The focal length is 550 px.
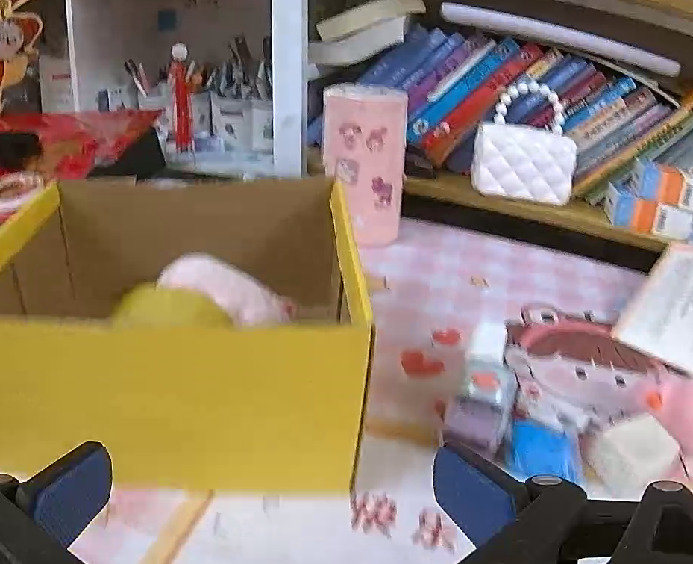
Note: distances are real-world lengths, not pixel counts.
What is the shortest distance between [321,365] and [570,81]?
581mm

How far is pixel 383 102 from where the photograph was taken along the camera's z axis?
21.77 inches

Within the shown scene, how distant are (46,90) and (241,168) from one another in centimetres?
45.2

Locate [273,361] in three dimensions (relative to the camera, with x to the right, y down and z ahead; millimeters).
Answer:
(-34, 37, 261)

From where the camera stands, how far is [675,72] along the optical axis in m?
0.599

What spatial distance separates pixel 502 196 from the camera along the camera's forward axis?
0.679 meters

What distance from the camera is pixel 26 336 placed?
24.4 cm

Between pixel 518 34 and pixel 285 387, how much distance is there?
0.575 metres

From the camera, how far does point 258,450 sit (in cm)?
29.1

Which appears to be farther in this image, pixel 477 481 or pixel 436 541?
pixel 436 541

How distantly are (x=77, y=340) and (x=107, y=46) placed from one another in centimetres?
83.9

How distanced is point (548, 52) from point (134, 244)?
0.560 metres

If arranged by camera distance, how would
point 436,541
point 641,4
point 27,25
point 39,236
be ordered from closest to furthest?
point 436,541 → point 39,236 → point 641,4 → point 27,25

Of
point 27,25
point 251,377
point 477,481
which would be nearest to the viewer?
point 477,481

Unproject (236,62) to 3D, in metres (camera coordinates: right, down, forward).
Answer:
(-0.181, -0.383, 0.902)

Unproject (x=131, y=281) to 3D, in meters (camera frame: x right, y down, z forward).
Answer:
(-0.191, -0.002, 0.472)

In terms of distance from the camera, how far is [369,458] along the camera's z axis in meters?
0.349

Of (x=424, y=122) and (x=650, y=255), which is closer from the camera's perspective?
(x=650, y=255)

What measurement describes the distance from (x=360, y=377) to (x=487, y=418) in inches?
4.10

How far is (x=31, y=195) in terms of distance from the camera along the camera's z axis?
2.001 ft

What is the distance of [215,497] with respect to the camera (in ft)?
1.005

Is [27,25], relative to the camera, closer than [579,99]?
No

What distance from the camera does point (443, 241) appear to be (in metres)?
0.655
